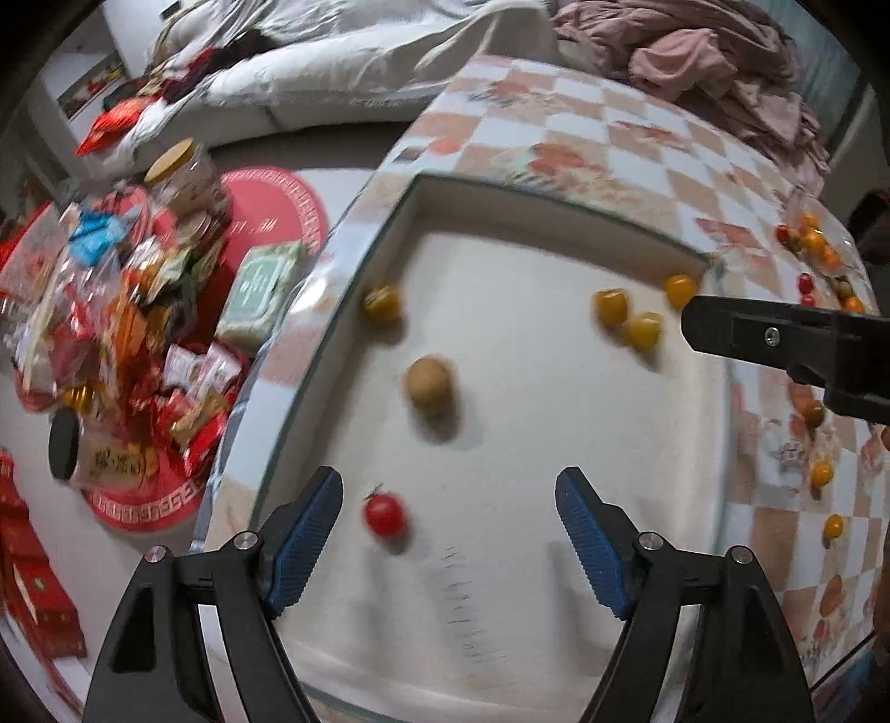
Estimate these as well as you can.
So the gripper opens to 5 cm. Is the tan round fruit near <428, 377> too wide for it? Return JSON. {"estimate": false}
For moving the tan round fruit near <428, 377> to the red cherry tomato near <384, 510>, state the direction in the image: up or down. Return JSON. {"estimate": "down"}
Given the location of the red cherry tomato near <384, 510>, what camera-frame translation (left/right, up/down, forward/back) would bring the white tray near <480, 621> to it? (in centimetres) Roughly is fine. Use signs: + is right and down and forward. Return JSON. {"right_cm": -4, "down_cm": -6, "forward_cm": 1}
